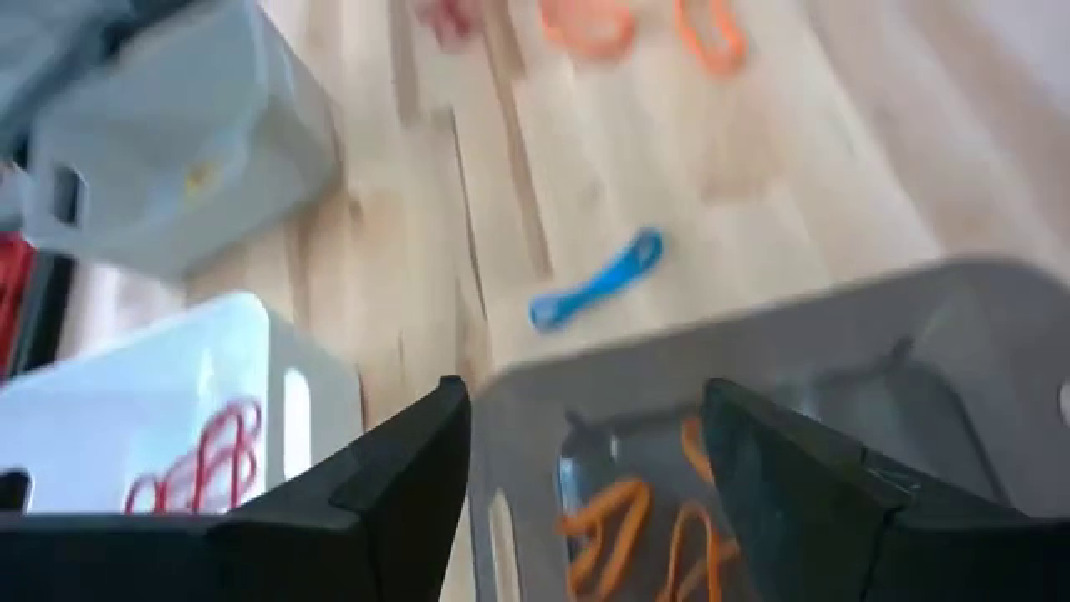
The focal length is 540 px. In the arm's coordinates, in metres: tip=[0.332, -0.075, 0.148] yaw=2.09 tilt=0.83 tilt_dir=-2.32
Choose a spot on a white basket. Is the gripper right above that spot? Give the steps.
White basket: pixel (106, 415)
Spot straight below the gripper: (669, 484)
Error right in the image ≈ -0.333 m
Error up in the image ≈ 0.046 m
Image right, in the arm's axes = (cos(yaw), sin(yaw)) = (cos(2.09), sin(2.09)) = (-0.496, 0.868)
Image up, in the arm's axes = (-sin(yaw), cos(yaw)) = (-0.868, -0.496)
Move = error right × image right + error up × image up = -0.333 × (-0.496, 0.868) + 0.046 × (-0.868, -0.496) = (0.125, -0.312) m
Target = tip + move = (0.332, -0.075) + (0.125, -0.312) = (0.457, -0.387) m
Distance to move = √(0.125² + (-0.312)²) = 0.336 m
Lined up (within 0.02 m)? 0.336 ≥ 0.02, so no
